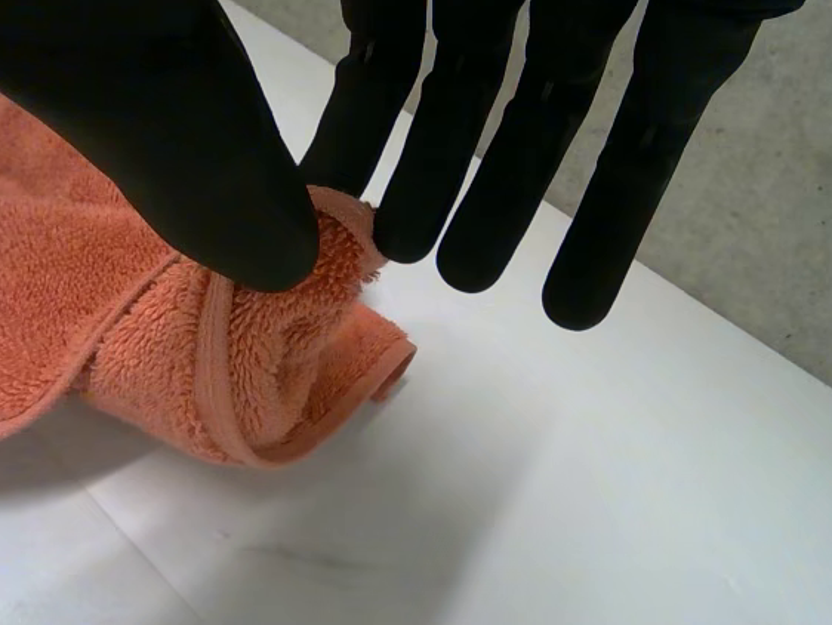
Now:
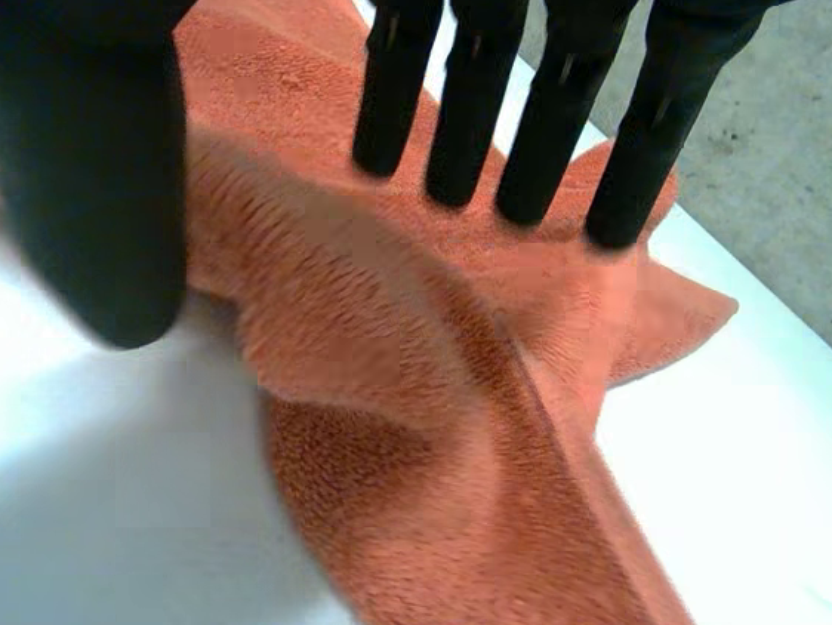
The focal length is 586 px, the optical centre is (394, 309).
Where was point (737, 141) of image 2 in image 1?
hidden
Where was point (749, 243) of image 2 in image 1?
[692, 274]
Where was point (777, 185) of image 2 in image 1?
[705, 216]
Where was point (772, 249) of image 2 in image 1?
[714, 276]
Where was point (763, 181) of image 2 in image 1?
[690, 213]
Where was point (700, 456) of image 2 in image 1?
[665, 548]
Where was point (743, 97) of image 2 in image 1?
hidden
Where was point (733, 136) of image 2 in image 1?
hidden
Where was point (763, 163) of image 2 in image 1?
[686, 197]
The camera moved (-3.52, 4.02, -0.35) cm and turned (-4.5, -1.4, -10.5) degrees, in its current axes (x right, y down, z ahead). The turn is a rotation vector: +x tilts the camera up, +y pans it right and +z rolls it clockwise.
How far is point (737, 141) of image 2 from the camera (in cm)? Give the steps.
Match in image 1: hidden, so can't triangulate
Depth ~ 54.6 cm
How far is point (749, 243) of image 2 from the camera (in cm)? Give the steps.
Match in image 1: (692, 274)
Lens distortion: small
Corrected for the turn = (692, 274) rotated by (4.5, 1.4, 10.5) degrees = (717, 284)
Disparity in y = 284 - 243 = 41 px
Pixels from centre = 284 - 309 = -25 px
Depth = (focal length * move down - pixels from centre * move ahead) / disparity = (586 * 4.02 - (-25) * (-0.35)) / 41 = (2355.72 - 8.75) / 41 = 2346.97 / 41 = 57.2 cm
